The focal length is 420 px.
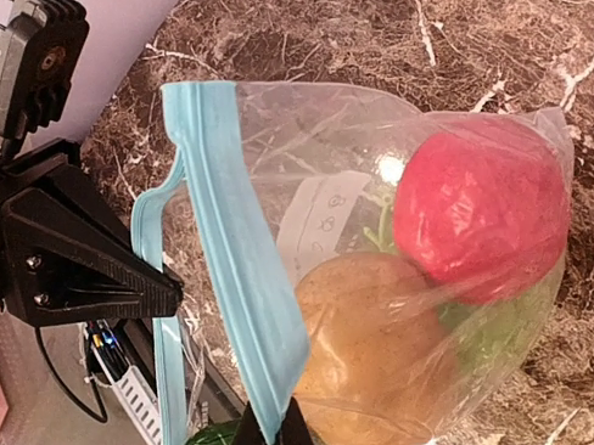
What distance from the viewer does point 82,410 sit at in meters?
0.426

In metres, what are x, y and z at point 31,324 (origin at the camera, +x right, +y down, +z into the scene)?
(-0.122, 0.049, 0.163)

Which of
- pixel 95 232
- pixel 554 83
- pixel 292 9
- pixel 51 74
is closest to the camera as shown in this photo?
pixel 51 74

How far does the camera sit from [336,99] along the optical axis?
1.106 feet

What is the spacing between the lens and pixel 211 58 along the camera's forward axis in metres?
0.434

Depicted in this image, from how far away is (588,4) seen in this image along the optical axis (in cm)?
25.3

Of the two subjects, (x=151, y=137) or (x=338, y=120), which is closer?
(x=338, y=120)

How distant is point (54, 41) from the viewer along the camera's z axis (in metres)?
0.119

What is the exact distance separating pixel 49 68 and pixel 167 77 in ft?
1.197

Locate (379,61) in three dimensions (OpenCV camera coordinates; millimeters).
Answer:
(72, -138, 336)

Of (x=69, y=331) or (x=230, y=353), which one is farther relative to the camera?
(x=69, y=331)

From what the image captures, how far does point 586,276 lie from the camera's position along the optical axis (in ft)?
0.765

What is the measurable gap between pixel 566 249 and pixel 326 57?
0.259 m

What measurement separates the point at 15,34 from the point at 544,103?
12.63 inches

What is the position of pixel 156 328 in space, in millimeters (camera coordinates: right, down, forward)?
(-59, 46, 166)

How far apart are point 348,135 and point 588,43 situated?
21.3 cm

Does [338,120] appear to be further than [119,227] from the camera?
Yes

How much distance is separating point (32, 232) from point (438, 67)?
12.05 inches

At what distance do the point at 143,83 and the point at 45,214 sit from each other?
39.7 cm

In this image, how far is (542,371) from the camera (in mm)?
235

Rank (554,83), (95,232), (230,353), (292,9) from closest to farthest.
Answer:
(95,232) < (554,83) < (230,353) < (292,9)

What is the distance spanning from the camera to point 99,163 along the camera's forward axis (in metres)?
0.497

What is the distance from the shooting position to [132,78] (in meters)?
0.503
